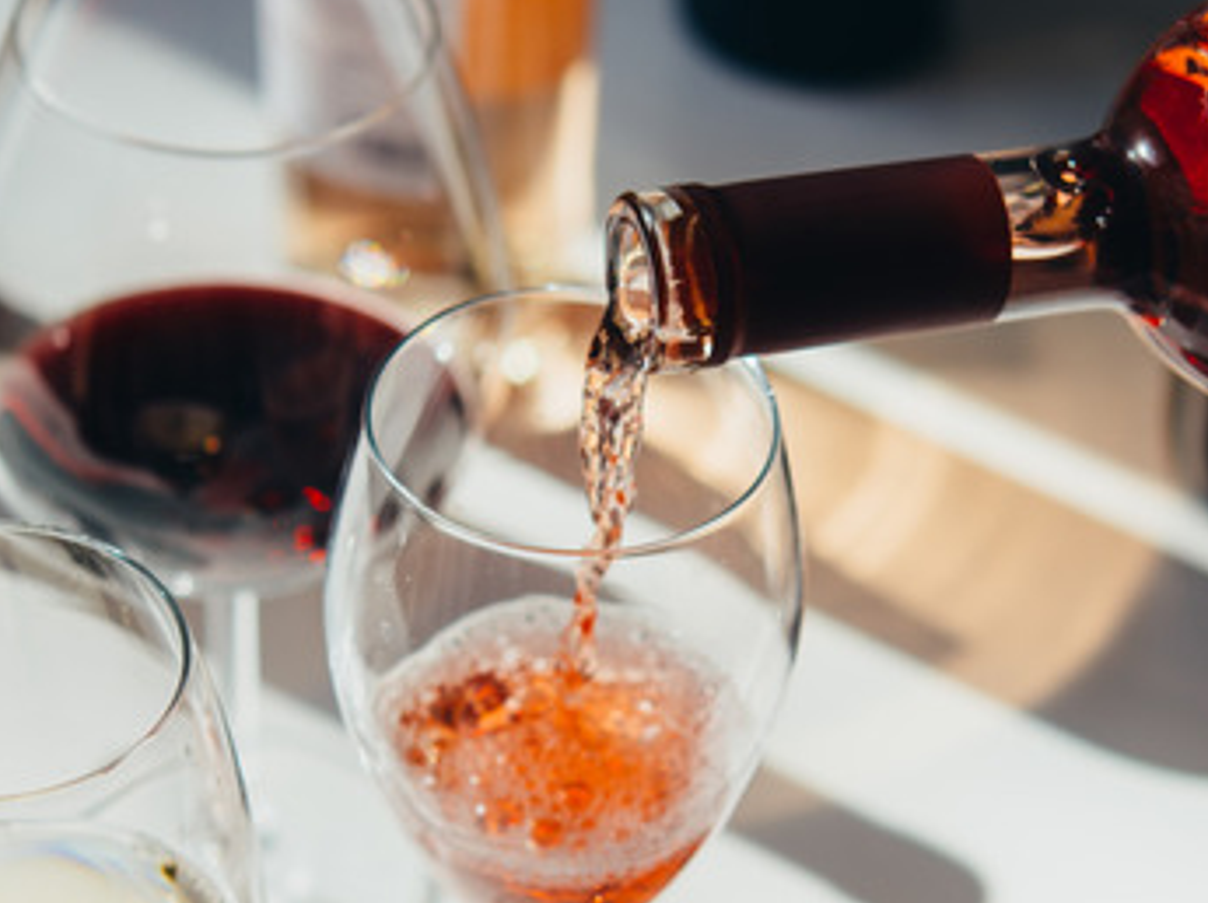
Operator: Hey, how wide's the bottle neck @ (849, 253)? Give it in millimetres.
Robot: 27 mm wide.
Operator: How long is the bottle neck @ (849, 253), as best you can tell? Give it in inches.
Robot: I'd guess 3.1 in.
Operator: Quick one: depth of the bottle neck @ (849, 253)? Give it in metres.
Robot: 0.636 m, roughly.
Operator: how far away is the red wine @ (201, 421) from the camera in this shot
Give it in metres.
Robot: It's roughly 0.759 m from the lens.
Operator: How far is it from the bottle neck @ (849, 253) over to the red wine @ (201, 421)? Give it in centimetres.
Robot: roughly 16.9 cm
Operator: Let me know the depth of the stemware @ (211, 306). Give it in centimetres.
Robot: Somewhere near 77.2 cm.
